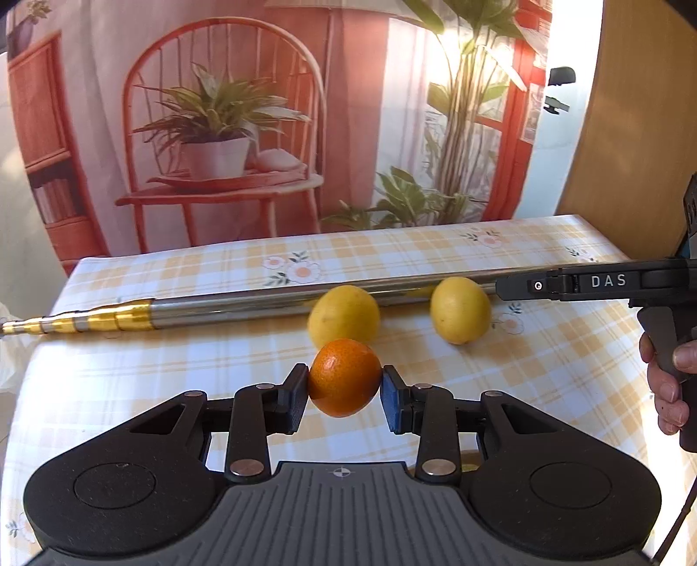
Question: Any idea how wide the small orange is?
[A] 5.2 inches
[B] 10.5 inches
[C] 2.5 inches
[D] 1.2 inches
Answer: D

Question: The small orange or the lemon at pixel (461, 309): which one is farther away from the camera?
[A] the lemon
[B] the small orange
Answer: A

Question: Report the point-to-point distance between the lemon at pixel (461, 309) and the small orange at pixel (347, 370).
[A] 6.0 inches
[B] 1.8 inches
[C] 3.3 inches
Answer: A

